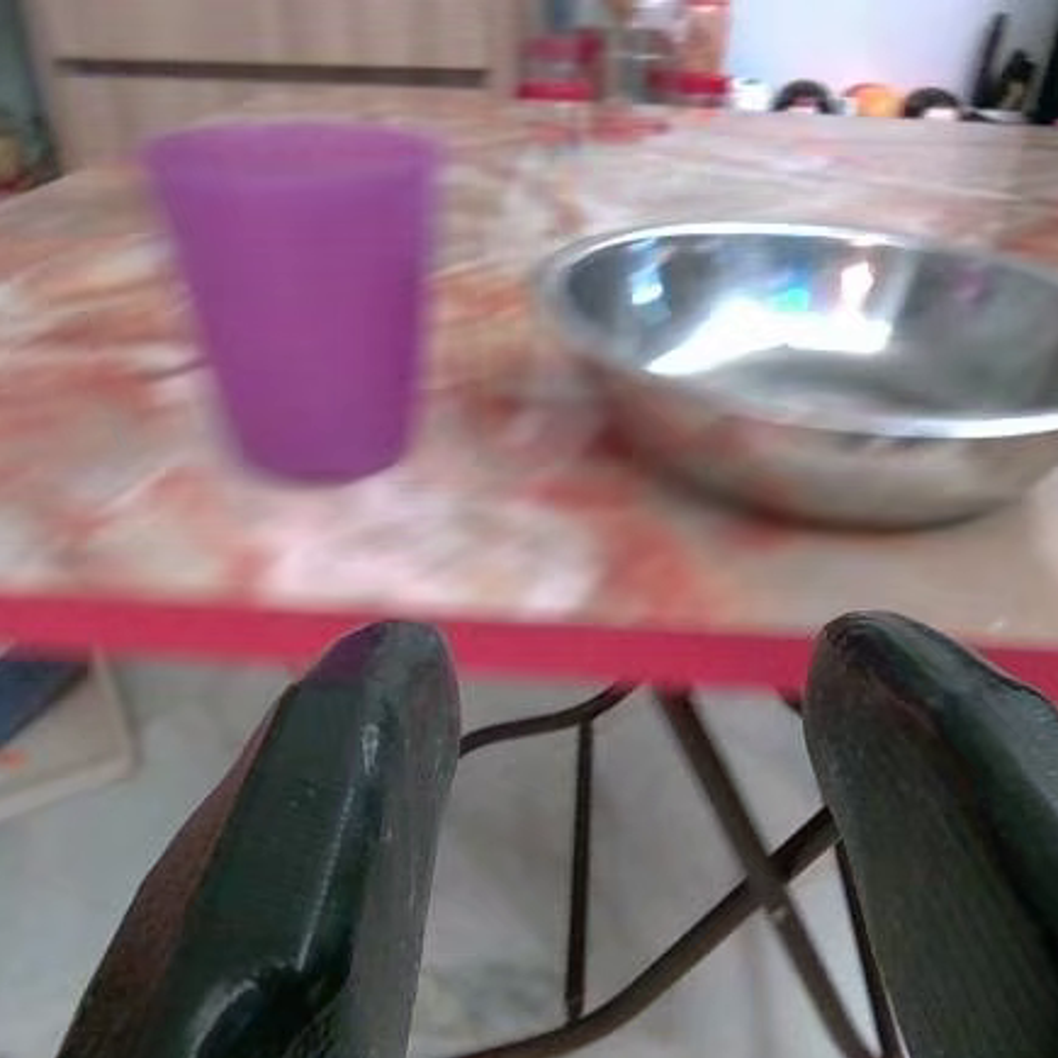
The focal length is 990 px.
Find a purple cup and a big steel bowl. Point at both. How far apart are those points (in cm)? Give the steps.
Purple cup: at (346, 322), depth ≈ 24.7 cm
Big steel bowl: at (828, 375), depth ≈ 31.8 cm
Offset across the image ≈ 13.9 cm
Depth offset = 31.8 - 24.7 = 7.1 cm
Straight-line distance = √(offset across the image² + depth offset²) = √(13.9² + 7.1²) = 15.6 cm
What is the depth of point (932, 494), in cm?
24.3
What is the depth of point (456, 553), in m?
0.243
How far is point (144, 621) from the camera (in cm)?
23.0
